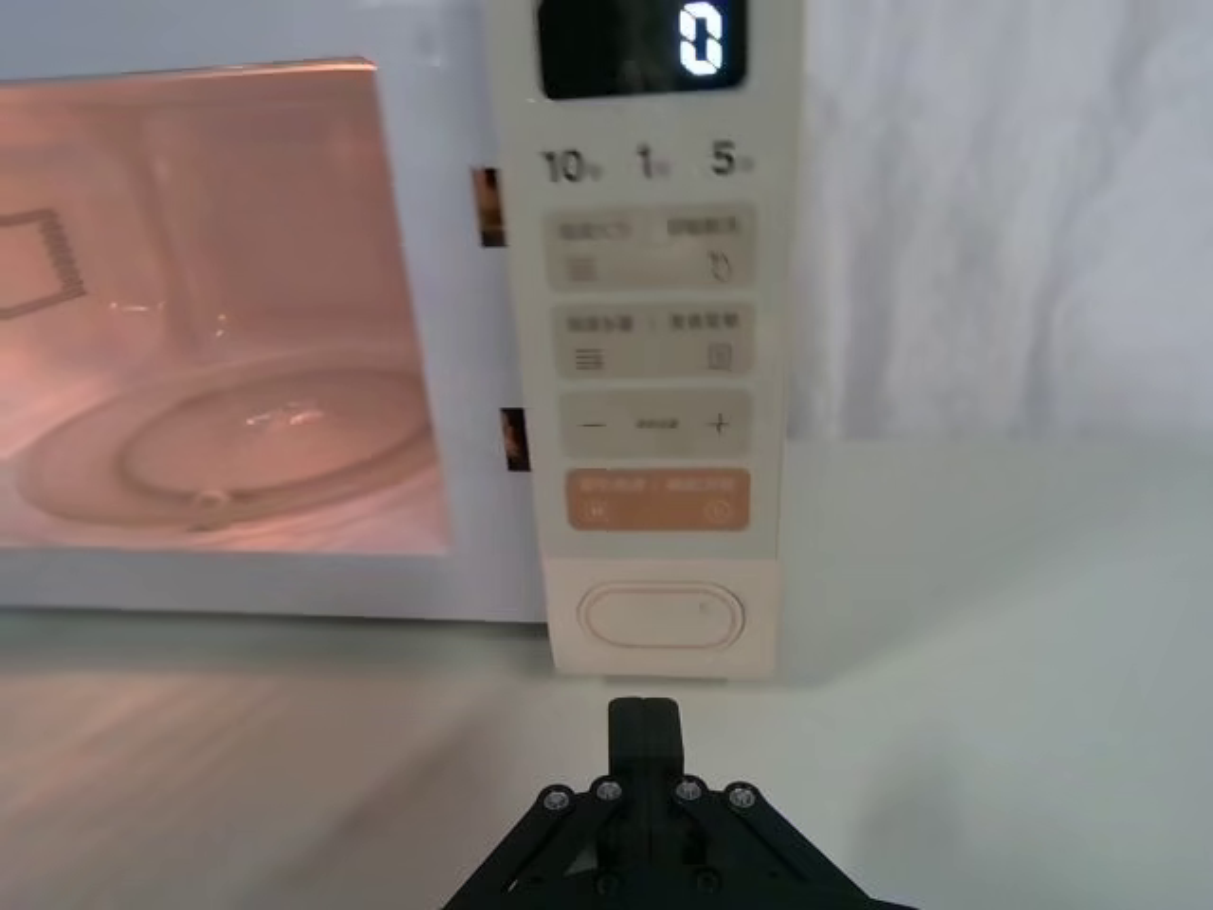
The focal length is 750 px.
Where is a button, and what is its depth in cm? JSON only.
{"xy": [658, 617], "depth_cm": 27.2}
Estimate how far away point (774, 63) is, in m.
0.191
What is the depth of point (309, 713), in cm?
28.6
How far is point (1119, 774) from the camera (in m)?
0.255
